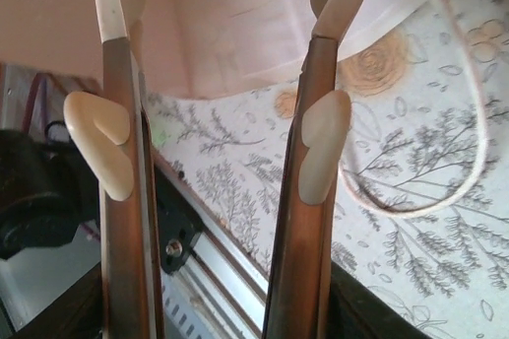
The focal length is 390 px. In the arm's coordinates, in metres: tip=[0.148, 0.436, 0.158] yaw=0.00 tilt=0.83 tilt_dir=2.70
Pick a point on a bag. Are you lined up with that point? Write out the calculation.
Bag: pixel (215, 26)
Going straight down, the gripper lands at: (411, 176)
Offset right in the image ≈ -0.131 m
Offset up in the image ≈ 0.091 m
Image right, in the arm's axes = (cos(yaw), sin(yaw)) = (cos(0.00), sin(0.00)) = (1.000, 0.000)
Image up, in the arm's axes = (-sin(yaw), cos(yaw)) = (0.000, 1.000)
Move = offset right × image right + offset up × image up = -0.131 × (1.000, 0.000) + 0.091 × (0.000, 1.000) = (-0.131, 0.091) m
Goal = tip + move = (0.148, 0.436) + (-0.131, 0.091) = (0.017, 0.527) m
Distance to move = √((-0.131)² + 0.091²) = 0.160 m
Lined up (within 0.02 m)? 0.160 ≥ 0.02, so no
